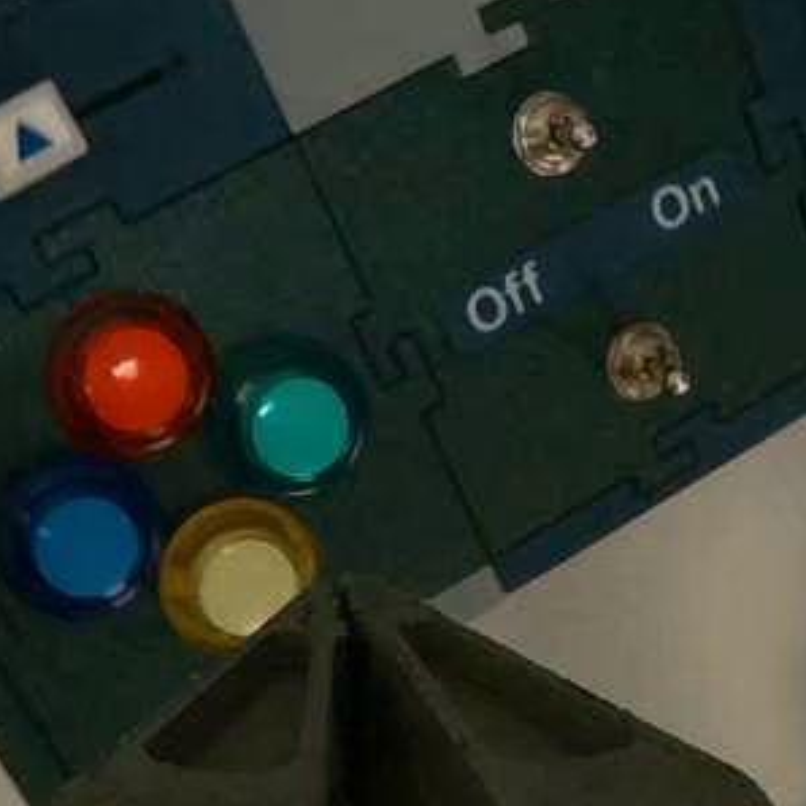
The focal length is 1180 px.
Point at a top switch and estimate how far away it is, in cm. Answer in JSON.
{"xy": [553, 131], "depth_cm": 23.8}
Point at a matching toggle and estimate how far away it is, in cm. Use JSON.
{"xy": [650, 355], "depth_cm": 25.2}
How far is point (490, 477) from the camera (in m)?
0.250
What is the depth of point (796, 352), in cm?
26.5
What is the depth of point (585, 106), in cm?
24.2
